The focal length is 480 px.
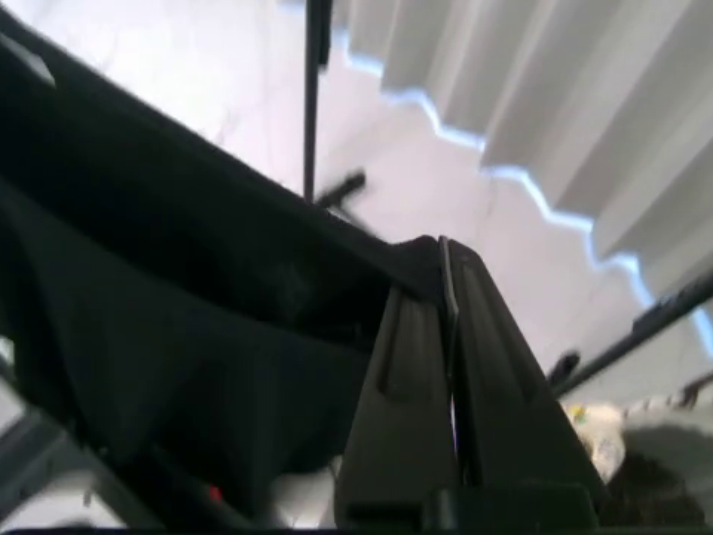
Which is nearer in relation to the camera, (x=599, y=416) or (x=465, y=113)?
(x=599, y=416)

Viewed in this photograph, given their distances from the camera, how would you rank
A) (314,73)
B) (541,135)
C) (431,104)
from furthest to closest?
(431,104) → (541,135) → (314,73)

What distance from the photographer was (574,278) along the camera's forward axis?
123.6 centimetres

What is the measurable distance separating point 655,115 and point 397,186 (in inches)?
25.57

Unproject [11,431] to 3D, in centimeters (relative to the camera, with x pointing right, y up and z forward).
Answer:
(-33.2, -15.9, 48.5)

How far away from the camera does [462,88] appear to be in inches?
51.91

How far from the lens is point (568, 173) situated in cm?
122.1

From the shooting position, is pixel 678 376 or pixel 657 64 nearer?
pixel 657 64

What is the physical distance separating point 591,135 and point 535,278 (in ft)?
1.25

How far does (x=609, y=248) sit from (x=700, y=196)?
0.853 ft

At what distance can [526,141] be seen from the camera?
4.204 ft

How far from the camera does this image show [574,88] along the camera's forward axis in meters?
1.10

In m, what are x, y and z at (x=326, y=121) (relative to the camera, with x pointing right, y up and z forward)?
(-0.088, 0.434, 1.425)

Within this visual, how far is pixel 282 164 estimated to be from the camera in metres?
1.33

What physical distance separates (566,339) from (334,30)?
1217 mm

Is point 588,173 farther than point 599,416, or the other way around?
point 588,173

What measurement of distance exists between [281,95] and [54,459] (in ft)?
3.94

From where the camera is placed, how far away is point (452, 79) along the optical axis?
1.33 m

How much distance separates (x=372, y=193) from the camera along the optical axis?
1.31m

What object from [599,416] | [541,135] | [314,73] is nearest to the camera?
[599,416]

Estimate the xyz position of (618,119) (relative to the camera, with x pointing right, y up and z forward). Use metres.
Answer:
(0.599, 0.339, 1.043)

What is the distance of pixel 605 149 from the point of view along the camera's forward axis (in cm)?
111.3

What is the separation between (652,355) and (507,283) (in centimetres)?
40.7
